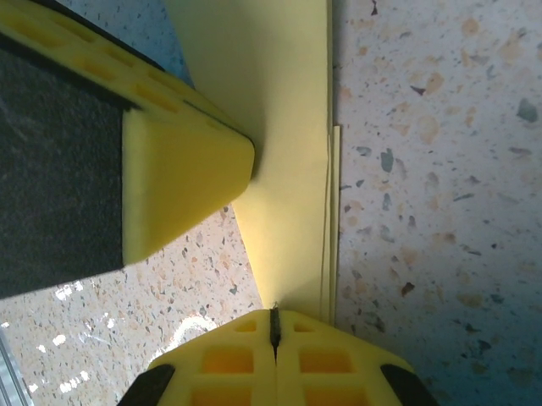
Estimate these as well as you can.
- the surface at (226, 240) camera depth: 11cm.
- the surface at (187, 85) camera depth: 11cm.
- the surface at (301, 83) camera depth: 8cm.
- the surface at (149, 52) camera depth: 12cm.
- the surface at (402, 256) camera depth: 8cm.
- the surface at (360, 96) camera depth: 8cm.
